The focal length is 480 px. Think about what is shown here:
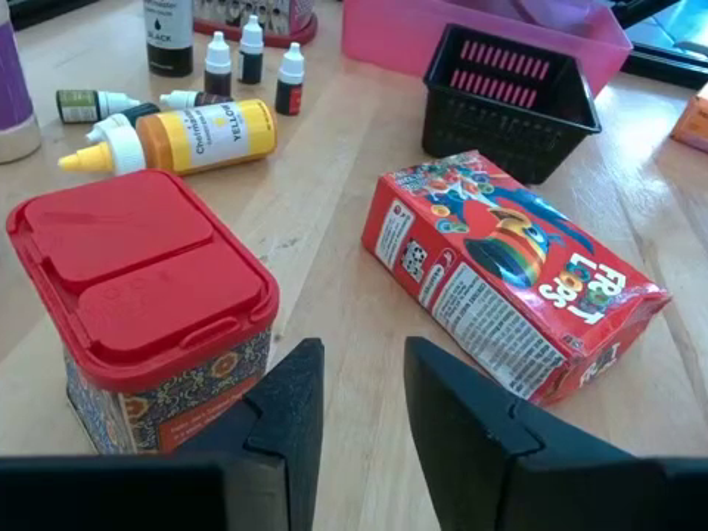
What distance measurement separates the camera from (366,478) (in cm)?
16.1

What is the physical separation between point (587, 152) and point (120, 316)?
1.310 ft

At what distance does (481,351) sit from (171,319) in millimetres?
140

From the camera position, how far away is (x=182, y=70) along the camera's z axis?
1.180ft

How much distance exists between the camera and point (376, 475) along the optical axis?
0.163 metres

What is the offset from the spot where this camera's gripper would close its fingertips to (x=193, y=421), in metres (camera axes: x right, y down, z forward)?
(-0.044, 0.021, 0.013)

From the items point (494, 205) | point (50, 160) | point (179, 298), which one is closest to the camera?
point (179, 298)

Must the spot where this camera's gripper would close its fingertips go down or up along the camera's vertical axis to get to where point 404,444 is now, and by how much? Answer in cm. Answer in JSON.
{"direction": "down", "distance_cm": 4.5}

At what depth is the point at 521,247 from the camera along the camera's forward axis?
21.1 centimetres

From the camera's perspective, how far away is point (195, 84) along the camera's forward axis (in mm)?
358

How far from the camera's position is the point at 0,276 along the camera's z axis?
188 millimetres

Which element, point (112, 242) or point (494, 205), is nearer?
point (112, 242)

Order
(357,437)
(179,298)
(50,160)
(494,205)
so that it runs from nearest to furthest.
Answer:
(179,298), (357,437), (494,205), (50,160)

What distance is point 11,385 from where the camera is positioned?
0.155 m

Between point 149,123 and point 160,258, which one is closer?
point 160,258

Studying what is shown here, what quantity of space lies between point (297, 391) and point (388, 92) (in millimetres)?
381

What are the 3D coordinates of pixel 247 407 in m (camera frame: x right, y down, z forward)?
(-0.016, 0.021, 0.070)

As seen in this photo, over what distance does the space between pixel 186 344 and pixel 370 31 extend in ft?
1.370

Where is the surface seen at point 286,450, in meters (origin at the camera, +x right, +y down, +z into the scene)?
(-0.009, 0.024, 0.060)

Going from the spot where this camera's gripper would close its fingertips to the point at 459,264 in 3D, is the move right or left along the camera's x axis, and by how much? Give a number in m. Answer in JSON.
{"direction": "right", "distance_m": 0.042}

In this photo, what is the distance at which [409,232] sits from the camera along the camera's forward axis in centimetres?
22.1

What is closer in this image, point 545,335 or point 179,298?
point 179,298

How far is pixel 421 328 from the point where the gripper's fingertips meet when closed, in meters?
0.114

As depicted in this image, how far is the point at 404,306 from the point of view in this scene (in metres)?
0.228

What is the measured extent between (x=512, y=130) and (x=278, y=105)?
16.2cm

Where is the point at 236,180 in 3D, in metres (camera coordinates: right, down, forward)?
(-0.069, -0.050, 0.275)

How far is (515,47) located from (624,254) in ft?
0.614
